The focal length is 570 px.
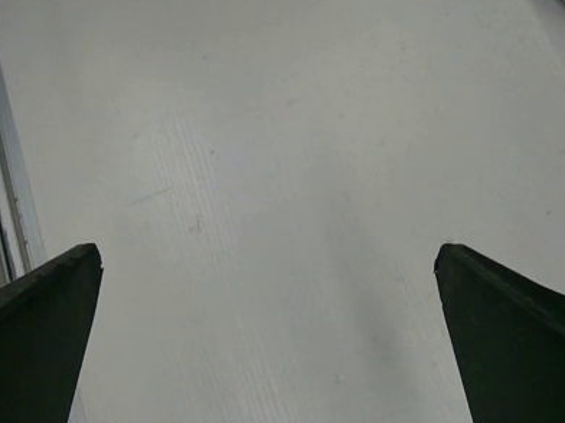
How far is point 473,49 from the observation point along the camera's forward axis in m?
0.383

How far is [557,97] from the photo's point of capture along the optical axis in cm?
36.7

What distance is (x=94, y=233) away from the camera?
1.344 ft

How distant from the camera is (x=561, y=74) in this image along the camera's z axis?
36.9 centimetres

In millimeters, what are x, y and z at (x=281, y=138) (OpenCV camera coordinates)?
(-1, -51, 397)

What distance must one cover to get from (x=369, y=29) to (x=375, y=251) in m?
0.159

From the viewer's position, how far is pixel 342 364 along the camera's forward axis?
0.361 m

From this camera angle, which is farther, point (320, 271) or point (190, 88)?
point (190, 88)

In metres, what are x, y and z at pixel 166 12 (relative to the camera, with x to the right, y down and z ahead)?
(-0.091, -0.157, 0.434)

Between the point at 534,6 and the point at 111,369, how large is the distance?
380 mm

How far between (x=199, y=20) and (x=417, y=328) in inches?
10.76

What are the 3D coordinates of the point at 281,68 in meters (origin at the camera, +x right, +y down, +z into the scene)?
(-0.001, -0.104, 0.407)

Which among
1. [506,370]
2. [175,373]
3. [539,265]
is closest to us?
[506,370]

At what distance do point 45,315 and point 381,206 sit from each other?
28.4 centimetres

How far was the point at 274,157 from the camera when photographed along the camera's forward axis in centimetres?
39.5

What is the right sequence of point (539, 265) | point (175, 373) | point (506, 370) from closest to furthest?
point (506, 370) → point (539, 265) → point (175, 373)

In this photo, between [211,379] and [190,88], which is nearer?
[211,379]

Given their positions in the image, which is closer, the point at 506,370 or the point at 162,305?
the point at 506,370

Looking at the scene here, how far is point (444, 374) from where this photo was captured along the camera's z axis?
349 millimetres

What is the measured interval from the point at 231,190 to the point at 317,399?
0.485 ft

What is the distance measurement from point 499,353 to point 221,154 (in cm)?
31.1

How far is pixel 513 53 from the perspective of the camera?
37.8cm

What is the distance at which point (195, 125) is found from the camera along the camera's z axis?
41.1cm
